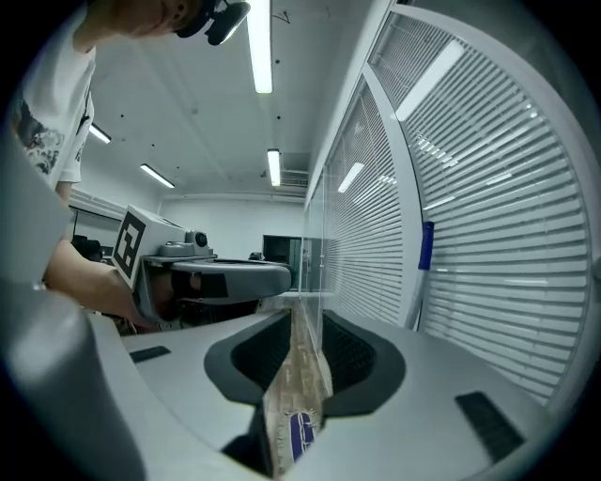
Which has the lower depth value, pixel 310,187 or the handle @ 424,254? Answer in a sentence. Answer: Measured from the camera, the closer of pixel 310,187 and the handle @ 424,254 is the handle @ 424,254.
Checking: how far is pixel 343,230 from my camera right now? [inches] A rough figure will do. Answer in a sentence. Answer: Pixel 343,230 sits 43 inches from the camera.
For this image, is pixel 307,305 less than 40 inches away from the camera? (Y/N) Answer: N
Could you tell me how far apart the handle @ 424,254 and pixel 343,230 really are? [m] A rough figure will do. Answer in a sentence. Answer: distance from the handle @ 424,254 to pixel 343,230 is roughly 0.79 metres
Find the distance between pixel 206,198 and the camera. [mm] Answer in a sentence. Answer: Pixel 206,198 has a depth from the camera of 4056 millimetres.
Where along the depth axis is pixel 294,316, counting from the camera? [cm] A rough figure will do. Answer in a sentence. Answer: Looking through the camera, pixel 294,316 is about 277 centimetres away.
